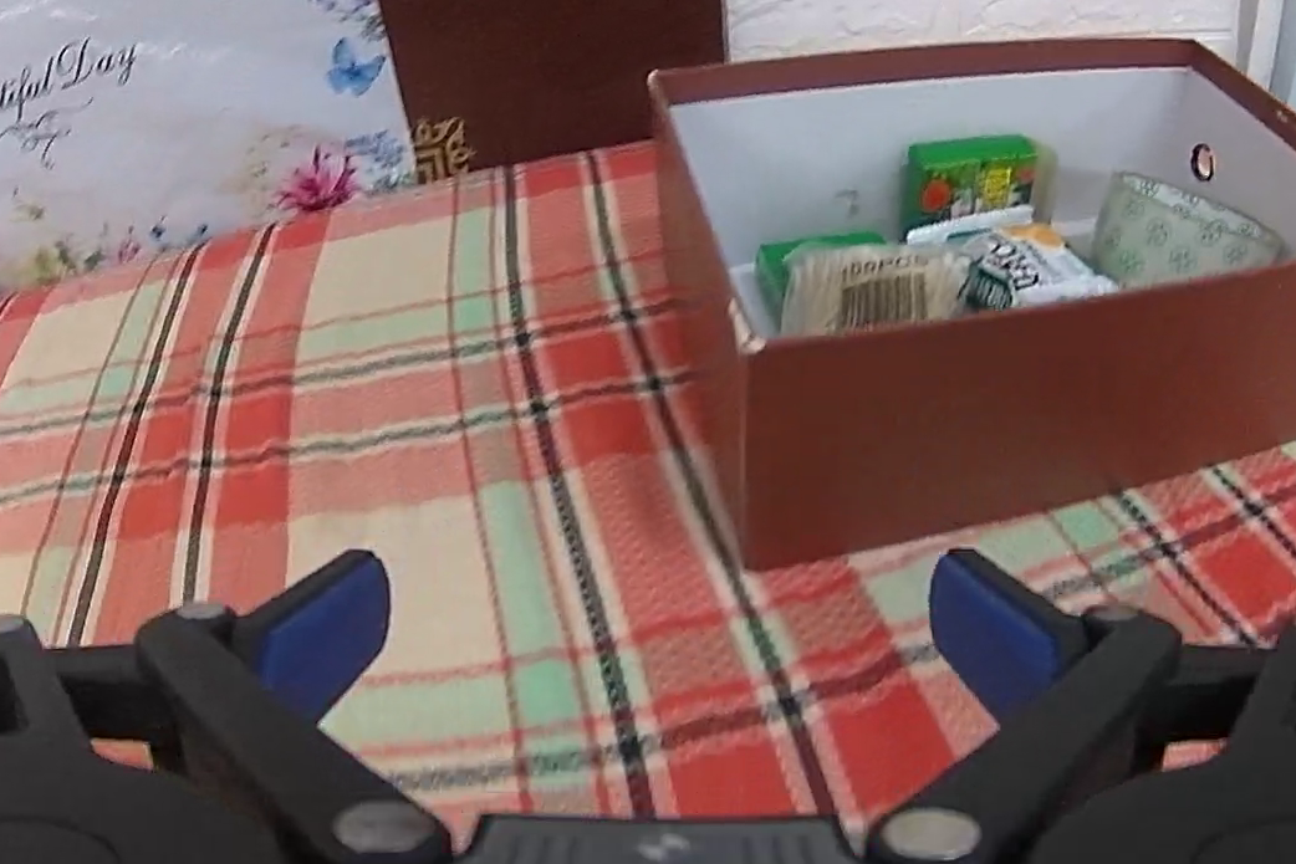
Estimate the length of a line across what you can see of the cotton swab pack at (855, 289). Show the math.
Physical span ≈ 7.4 cm
Opposite edges: (783, 291), (962, 288)
Span in pixels = √((962 − 783)² + (291 − 288)²) = 179 px
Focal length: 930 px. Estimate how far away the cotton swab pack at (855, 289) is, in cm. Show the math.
Distance from the camera = focal length × physical span ÷ span in pixels = 930 × 7.4 ÷ 179 = 38.4 cm
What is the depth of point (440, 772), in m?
0.258
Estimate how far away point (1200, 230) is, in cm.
34.1
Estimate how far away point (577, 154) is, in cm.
57.7
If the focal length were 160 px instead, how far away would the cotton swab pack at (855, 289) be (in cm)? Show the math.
Distance from the camera = focal length × physical span ÷ span in pixels = 160 × 7.4 ÷ 179 = 6.6 cm
